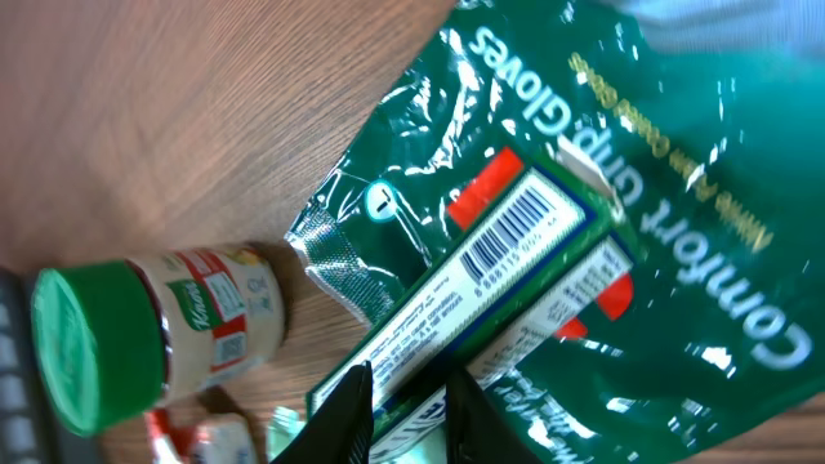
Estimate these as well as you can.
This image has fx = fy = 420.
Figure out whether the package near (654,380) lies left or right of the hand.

Right.

